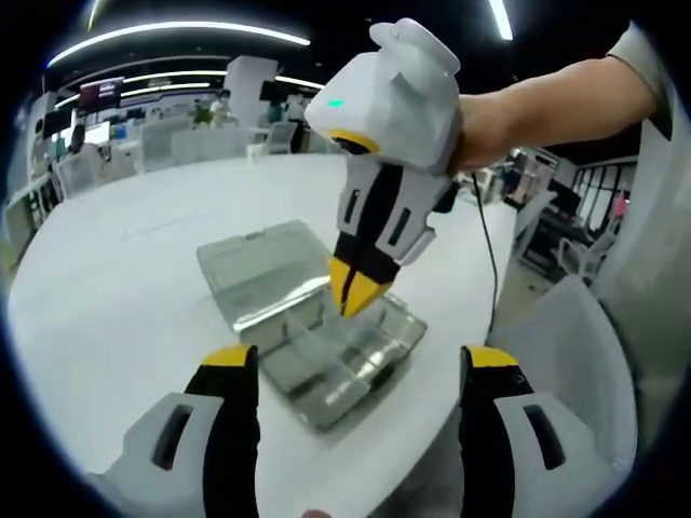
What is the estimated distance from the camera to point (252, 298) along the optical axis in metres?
0.23

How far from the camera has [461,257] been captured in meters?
0.51

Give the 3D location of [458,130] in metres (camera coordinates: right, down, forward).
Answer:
(0.059, -0.070, 0.109)

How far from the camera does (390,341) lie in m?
0.27

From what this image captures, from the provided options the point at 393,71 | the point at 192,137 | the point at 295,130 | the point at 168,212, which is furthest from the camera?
the point at 295,130

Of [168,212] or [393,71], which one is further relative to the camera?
[168,212]

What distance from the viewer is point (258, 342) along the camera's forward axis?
202mm

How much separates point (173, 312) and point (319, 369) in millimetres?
201

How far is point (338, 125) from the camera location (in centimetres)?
9.4

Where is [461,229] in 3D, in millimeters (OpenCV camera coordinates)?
(342, -72, 682)

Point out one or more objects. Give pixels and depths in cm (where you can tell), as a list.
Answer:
- black cable [487,244]
- box [335,351]
- lid [254,264]: 26.2 cm

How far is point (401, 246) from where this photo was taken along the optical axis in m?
0.15

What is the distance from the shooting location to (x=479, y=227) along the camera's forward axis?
0.75m

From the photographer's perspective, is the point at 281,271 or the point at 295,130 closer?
the point at 281,271

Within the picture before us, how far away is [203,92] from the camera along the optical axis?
2.95 metres

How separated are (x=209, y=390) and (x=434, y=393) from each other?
0.23 meters

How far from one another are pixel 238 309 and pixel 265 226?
0.894ft

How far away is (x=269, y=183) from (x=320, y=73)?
4544mm
